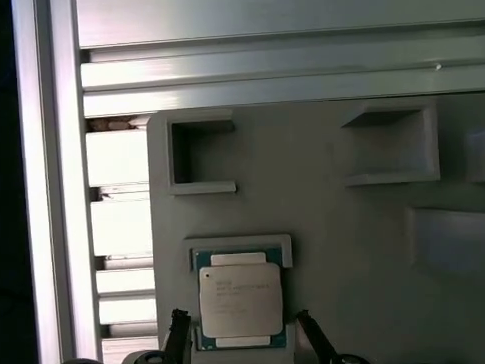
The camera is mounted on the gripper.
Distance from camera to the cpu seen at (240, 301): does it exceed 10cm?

yes

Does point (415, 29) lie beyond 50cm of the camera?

no

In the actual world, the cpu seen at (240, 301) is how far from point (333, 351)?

roughly 9.4cm

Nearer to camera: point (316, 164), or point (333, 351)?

point (333, 351)

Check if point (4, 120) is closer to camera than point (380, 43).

no

